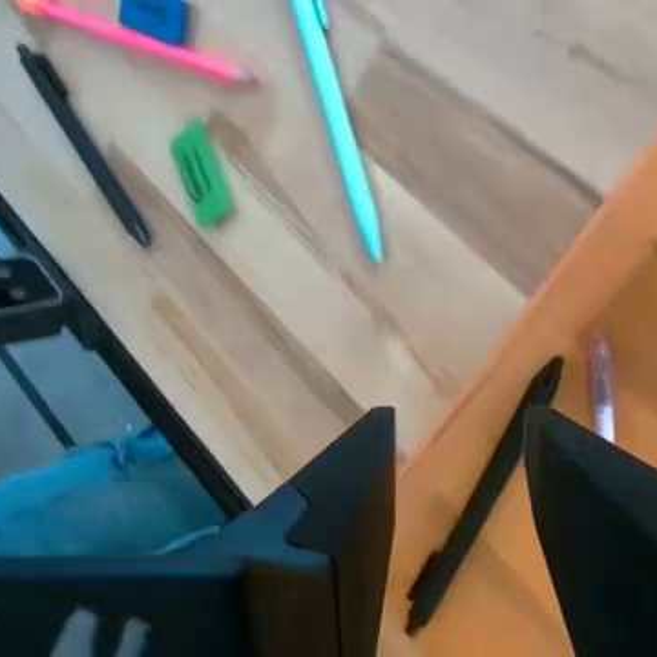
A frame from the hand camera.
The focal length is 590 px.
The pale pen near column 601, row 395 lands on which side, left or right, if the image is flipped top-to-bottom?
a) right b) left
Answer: a
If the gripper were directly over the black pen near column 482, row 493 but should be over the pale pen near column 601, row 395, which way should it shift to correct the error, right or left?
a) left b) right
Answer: b
